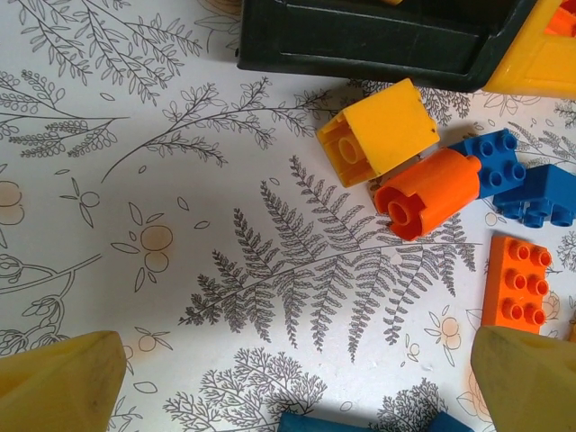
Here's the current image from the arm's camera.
Q1. If the yellow lego @ (387, 128) were pushed toward the left edge of the photo, would it get horizontally farther from the blue lego @ (549, 188)?
A1. yes

Q2. In the camera view, does sliding the yellow lego @ (387, 128) toward the red-orange lego @ (517, 285) mean moving it left or right?
A2. right

Q3. Does a leftward nudge carry the blue lego @ (549, 188) toward the centre or away from the centre of the image?
A3. toward the centre

